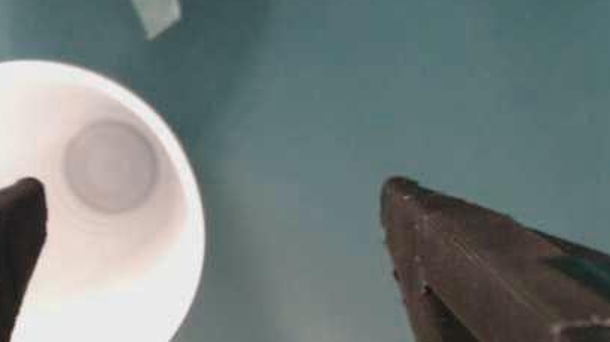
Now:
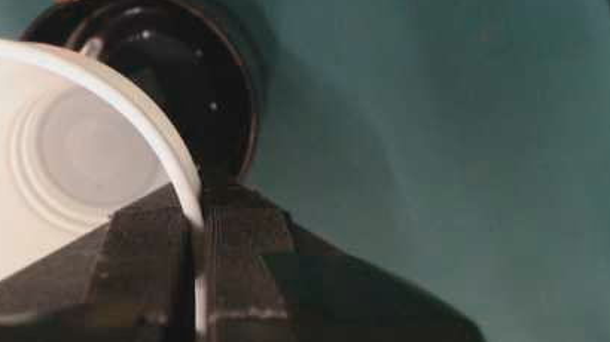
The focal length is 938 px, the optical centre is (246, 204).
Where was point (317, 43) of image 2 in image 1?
out of view
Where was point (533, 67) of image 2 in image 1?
out of view
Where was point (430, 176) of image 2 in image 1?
out of view
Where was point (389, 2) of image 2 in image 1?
out of view
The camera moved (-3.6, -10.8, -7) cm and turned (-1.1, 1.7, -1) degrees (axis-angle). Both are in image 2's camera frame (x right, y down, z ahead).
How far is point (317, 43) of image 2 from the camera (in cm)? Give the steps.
Same point in image 1: out of view, so can't triangulate
Depth ≈ 30.9 cm
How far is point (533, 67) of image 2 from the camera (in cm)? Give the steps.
Same point in image 1: out of view, so can't triangulate
Depth ≈ 30.6 cm
